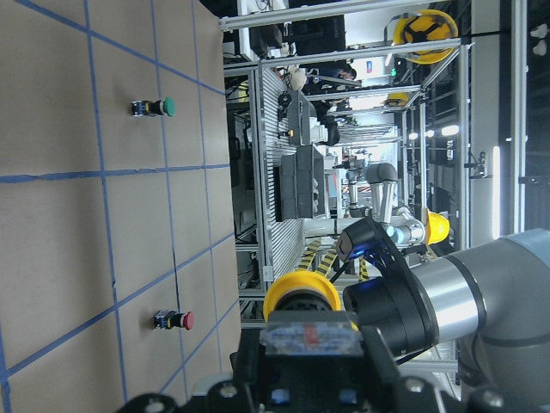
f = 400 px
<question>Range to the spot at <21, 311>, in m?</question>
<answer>0.531</answer>
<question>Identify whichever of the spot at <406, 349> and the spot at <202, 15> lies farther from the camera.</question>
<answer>spot at <202, 15></answer>
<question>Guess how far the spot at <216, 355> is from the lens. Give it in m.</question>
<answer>1.310</answer>
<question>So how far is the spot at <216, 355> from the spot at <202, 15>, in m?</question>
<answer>1.101</answer>
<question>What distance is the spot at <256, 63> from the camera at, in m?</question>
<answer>1.683</answer>
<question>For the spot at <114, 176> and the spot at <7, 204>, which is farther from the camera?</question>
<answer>spot at <114, 176></answer>
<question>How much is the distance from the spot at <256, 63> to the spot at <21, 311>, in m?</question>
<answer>1.395</answer>
